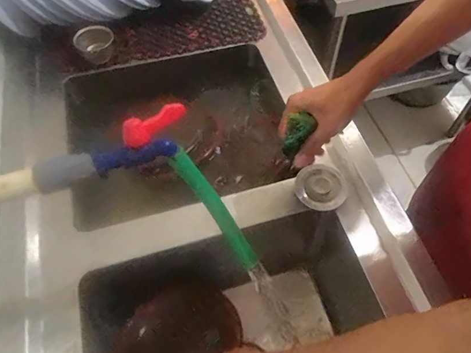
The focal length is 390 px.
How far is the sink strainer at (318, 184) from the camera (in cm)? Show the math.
Edges: (294, 188), (348, 188)
Physical size ~ 8.9 cm
Size in pixels = 348 - 294 = 54 px
Depth = focal length * physical size / size in pixels = 390 * 8.9 / 54 = 64.3 cm
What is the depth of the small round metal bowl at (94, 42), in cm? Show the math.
Edges: (73, 39), (115, 39)
Physical size ~ 8.6 cm
Size in pixels = 115 - 73 = 42 px
Depth = focal length * physical size / size in pixels = 390 * 8.6 / 42 = 79.9 cm
